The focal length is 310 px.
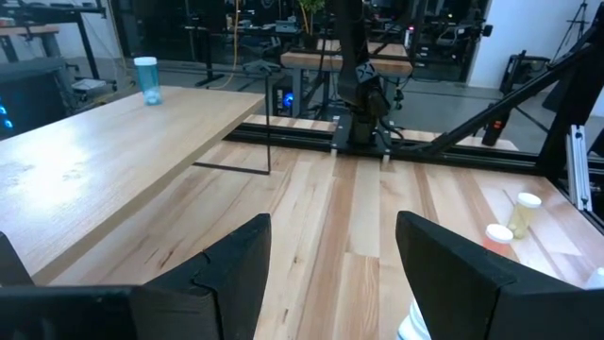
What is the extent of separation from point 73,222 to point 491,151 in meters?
0.71

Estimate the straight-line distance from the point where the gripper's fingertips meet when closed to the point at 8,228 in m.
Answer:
0.21

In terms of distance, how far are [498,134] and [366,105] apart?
35.2 centimetres

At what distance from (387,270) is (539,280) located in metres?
0.33

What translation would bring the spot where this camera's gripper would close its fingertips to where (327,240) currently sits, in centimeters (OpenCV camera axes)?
(1.9, 7.1, 30.0)

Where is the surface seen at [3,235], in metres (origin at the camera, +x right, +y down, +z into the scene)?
(-0.143, 0.029, 0.143)

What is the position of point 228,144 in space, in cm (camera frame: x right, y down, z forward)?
(-16.9, -6.5, 67.8)

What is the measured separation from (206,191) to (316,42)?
1.93m

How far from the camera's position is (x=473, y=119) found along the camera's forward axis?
1.911 feet

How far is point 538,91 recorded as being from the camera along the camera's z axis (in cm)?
52.8

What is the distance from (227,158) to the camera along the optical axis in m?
0.62

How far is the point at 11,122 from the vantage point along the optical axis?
261.0cm

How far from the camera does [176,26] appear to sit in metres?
3.91

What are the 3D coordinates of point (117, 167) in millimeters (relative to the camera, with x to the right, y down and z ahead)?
(-164, -5, 266)

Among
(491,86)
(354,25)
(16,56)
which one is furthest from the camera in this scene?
(491,86)

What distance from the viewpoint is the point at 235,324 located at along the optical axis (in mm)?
71

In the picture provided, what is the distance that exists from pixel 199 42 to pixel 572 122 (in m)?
4.14

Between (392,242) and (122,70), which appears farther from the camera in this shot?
(122,70)

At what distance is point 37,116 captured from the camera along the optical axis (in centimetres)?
283.3

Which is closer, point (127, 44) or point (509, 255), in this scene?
point (509, 255)

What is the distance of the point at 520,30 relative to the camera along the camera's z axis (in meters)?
3.49

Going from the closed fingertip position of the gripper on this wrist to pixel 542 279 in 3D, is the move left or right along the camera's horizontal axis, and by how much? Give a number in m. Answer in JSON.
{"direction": "right", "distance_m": 0.037}

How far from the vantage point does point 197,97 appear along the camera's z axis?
0.46 meters

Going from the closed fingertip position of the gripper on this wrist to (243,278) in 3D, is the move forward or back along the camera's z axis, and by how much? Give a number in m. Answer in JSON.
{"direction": "back", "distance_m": 0.034}

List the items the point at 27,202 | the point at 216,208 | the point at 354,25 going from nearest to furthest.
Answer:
the point at 27,202, the point at 216,208, the point at 354,25

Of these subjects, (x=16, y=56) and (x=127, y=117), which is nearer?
(x=127, y=117)

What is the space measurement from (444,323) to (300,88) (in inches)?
84.40
